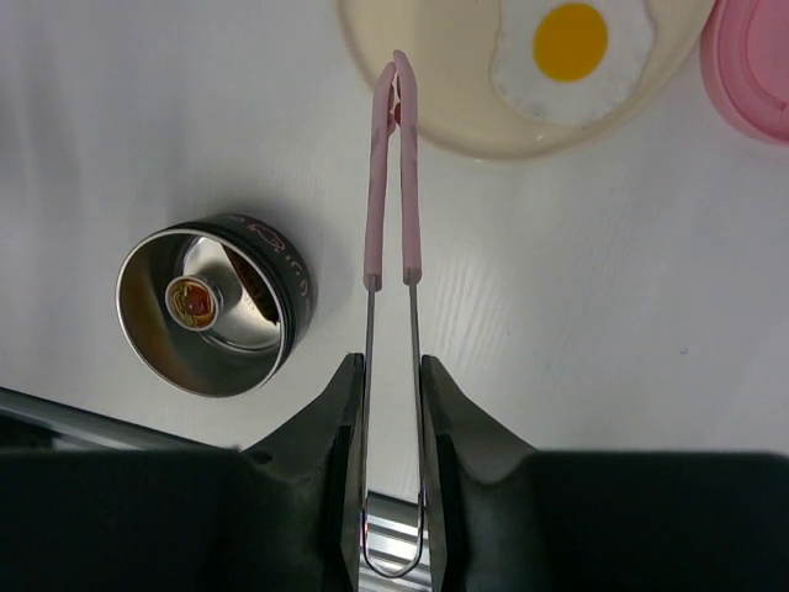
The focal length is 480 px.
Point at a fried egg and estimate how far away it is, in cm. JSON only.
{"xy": [572, 49], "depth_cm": 26.7}
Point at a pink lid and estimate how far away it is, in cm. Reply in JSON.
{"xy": [755, 67], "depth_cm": 26.4}
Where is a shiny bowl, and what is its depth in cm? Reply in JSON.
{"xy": [149, 339], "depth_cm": 33.7}
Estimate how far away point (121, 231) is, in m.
0.368
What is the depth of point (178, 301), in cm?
35.0
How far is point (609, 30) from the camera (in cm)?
26.2
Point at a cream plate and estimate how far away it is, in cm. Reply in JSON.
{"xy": [456, 77], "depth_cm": 28.8}
